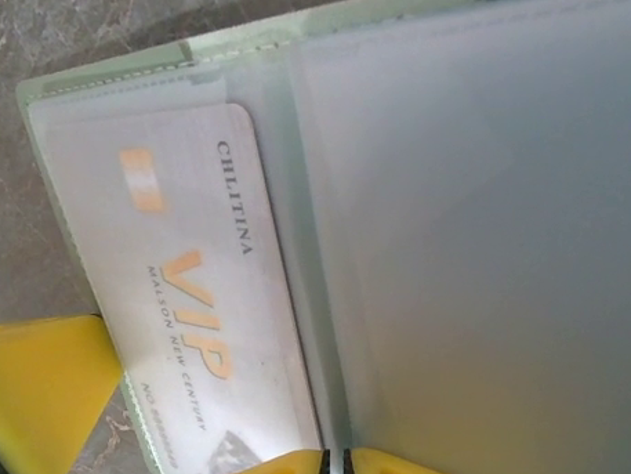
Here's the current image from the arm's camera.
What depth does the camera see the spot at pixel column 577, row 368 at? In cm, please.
The spot at pixel column 577, row 368 sits about 6.1cm away.
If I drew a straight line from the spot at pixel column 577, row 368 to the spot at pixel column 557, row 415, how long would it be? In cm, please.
About 0.8cm apart.
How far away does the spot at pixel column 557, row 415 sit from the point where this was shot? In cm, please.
About 6.4cm.
